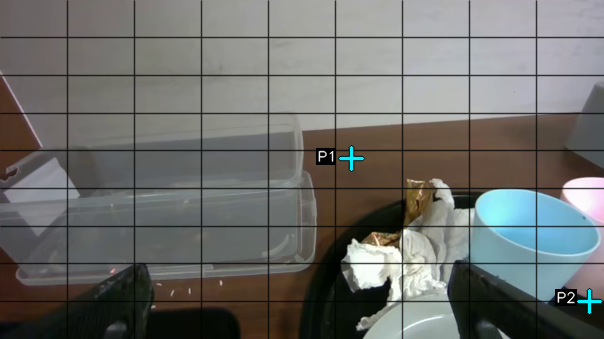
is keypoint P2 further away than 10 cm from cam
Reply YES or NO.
YES.
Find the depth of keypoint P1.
50.2 cm.
